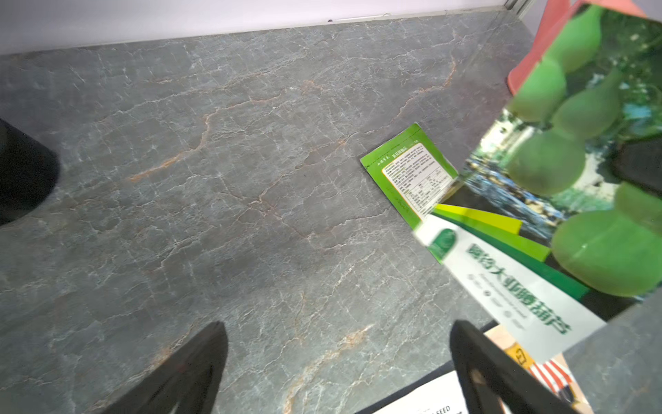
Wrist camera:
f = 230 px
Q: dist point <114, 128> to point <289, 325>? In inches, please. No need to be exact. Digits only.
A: 11
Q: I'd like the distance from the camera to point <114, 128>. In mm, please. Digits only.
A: 261
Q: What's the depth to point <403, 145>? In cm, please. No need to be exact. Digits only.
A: 31
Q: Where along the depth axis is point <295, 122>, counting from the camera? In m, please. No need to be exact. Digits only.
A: 0.30
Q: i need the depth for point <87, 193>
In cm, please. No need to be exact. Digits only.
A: 23
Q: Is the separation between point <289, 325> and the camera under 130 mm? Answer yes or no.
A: no
